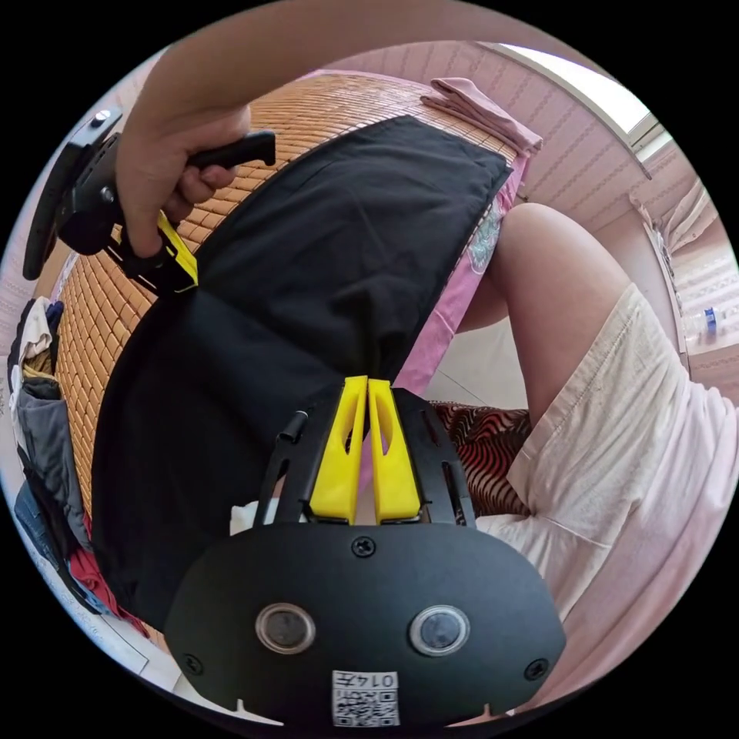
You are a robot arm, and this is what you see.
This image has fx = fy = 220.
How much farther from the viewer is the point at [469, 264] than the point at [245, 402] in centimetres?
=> 7.7
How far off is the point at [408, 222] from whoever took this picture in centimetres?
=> 22.6
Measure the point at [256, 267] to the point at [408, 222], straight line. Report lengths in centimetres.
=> 18.7
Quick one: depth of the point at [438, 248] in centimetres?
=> 23.5
